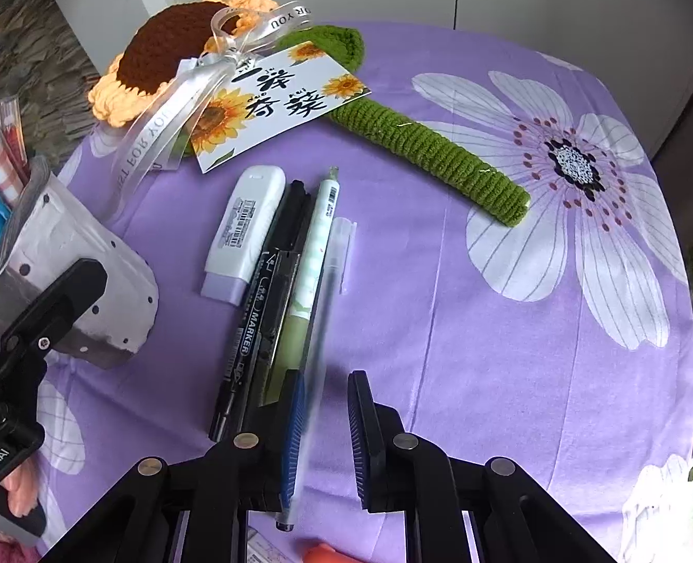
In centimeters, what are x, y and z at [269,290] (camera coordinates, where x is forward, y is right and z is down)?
(14.0, -3.4, 0.4)

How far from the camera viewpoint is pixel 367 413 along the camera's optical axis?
0.091 meters

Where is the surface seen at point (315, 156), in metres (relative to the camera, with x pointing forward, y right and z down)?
(0.185, -0.018, -0.077)

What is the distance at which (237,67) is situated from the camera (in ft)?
0.611

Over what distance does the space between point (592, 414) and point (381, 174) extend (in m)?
0.172

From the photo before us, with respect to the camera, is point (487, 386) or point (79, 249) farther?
point (487, 386)

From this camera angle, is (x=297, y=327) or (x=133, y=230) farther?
(x=133, y=230)

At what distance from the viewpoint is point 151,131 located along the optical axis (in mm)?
152

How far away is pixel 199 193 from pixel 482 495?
0.674ft

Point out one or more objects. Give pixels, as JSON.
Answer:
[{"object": "clear pen", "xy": [324, 317]}]

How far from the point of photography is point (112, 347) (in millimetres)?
124

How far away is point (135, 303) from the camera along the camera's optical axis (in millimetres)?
131

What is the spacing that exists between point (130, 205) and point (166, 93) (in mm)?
84

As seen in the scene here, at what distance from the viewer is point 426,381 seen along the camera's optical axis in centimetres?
12.8

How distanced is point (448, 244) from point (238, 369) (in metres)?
0.115

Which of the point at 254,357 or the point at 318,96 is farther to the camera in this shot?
the point at 318,96

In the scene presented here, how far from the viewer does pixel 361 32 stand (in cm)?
26.2

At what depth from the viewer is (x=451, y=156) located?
0.152 meters
